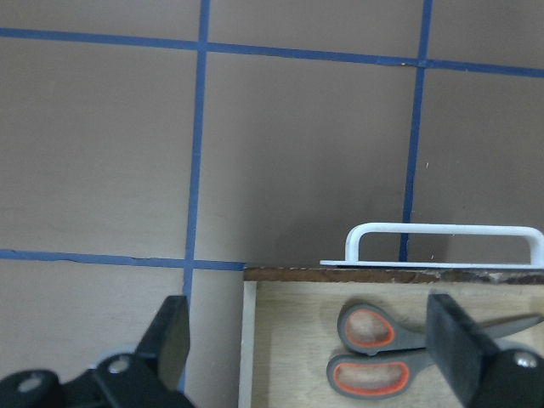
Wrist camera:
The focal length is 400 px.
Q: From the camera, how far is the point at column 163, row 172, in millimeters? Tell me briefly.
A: Maybe 435 millimetres.
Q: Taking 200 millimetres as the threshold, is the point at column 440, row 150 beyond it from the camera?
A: yep
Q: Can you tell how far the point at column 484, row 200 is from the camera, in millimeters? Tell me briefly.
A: Close to 455 millimetres.
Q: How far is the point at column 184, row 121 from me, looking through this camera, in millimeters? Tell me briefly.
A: Roughly 434 millimetres.
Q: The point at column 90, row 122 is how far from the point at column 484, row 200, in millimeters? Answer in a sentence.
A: I get 448 millimetres.
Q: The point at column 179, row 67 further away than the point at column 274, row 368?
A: yep
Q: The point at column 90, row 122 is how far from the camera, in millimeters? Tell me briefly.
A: Looks like 429 millimetres.
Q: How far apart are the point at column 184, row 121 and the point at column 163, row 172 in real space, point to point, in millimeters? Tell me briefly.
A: Best guess: 60 millimetres.
